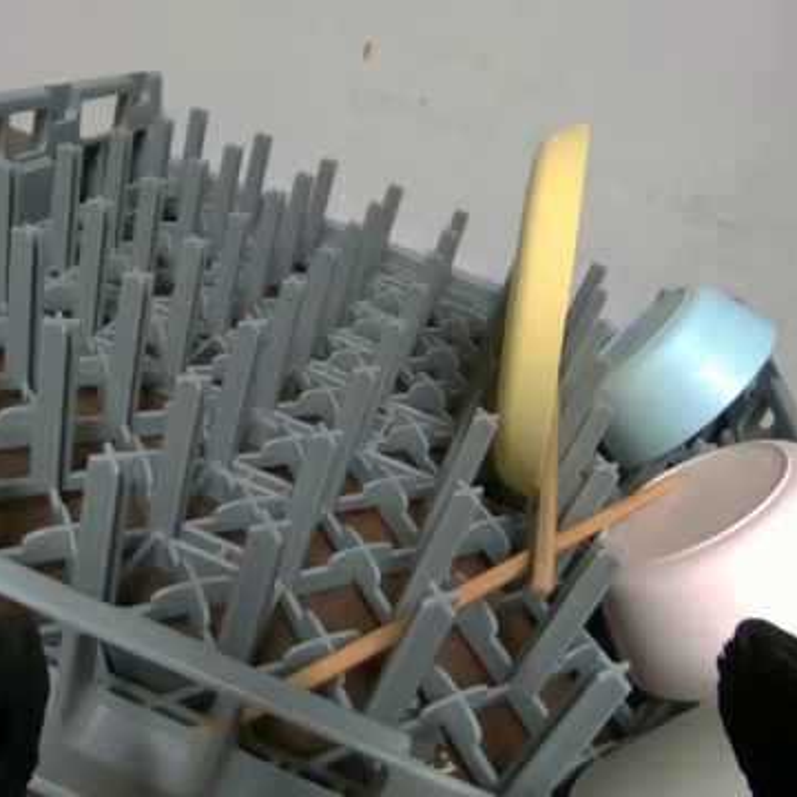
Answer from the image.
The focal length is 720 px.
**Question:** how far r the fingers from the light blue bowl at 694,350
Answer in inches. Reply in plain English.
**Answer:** Measured from the fingertips, the light blue bowl at 694,350 is 13.0 in away.

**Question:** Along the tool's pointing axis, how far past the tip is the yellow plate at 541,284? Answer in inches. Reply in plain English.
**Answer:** Ignoring sideways offset, the yellow plate at 541,284 is ahead of the fingertips along the gripper's axis by 7.7 in.

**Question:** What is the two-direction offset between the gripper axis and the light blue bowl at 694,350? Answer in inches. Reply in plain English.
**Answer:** To line the gripper up with the light blue bowl at 694,350 in its own frame, it should move 6.4 in to the right and 2.8 in down.

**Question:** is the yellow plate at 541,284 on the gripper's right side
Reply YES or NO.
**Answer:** YES

